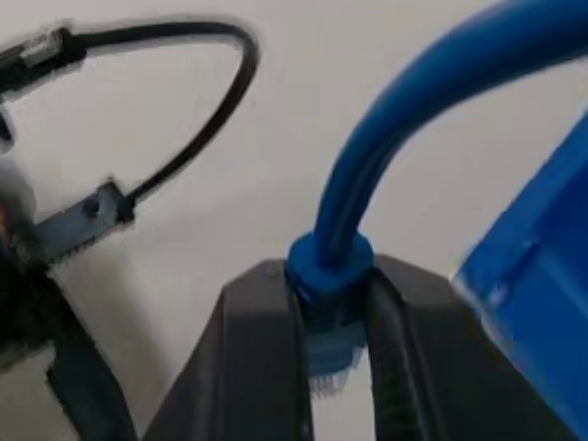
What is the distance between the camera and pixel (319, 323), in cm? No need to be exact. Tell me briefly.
10cm from the camera.

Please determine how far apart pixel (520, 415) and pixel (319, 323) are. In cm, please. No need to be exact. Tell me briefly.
It comes to 3cm.

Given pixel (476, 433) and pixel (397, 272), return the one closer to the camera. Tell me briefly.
The closer one is pixel (476, 433).

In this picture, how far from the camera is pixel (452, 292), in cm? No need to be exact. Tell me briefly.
I'd say 8cm.

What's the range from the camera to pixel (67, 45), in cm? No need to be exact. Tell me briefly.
It's roughly 20cm from the lens.

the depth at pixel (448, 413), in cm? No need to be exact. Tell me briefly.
About 7cm.

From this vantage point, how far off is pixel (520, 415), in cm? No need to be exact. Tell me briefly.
Somewhere near 7cm.

